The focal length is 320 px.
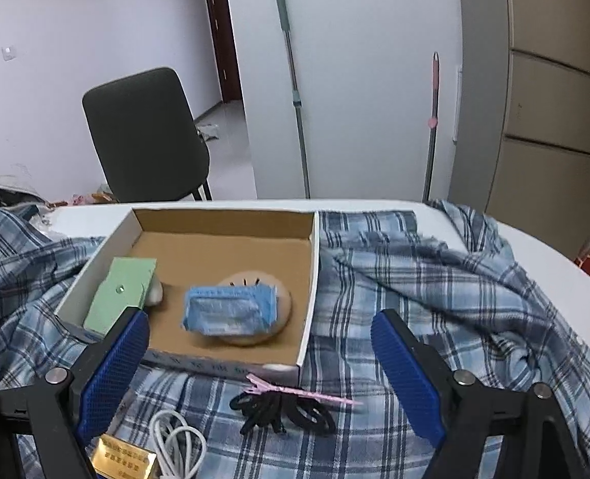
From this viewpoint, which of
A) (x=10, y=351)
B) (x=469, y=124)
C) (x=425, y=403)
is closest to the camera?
(x=425, y=403)

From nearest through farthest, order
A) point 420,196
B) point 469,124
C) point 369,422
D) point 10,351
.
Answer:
point 369,422 < point 10,351 < point 469,124 < point 420,196

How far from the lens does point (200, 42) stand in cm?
311.8

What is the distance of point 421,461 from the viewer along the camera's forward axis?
17.4cm

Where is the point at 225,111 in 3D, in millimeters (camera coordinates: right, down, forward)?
(-847, -1602, 3627)

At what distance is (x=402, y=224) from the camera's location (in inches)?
15.50

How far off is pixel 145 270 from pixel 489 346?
34.0cm

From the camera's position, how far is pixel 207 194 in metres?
1.719

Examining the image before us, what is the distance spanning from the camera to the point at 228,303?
0.244 meters

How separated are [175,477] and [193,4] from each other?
4090mm

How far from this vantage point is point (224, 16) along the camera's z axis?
3174 millimetres

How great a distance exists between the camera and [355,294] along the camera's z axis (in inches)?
11.97

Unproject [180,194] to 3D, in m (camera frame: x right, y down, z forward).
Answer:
(-0.457, -0.178, 1.189)

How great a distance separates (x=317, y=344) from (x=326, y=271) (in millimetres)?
91

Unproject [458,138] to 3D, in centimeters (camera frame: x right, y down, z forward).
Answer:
(72.3, -42.3, 118.5)

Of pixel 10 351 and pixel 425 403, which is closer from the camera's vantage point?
pixel 425 403

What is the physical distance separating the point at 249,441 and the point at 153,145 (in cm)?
105.0

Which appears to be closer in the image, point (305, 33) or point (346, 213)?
point (346, 213)

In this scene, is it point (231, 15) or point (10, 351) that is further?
point (231, 15)

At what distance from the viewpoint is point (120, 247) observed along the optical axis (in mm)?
348

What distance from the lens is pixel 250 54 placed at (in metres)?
1.157

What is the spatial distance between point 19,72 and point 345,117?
6.006 ft

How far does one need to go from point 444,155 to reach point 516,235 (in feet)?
3.480
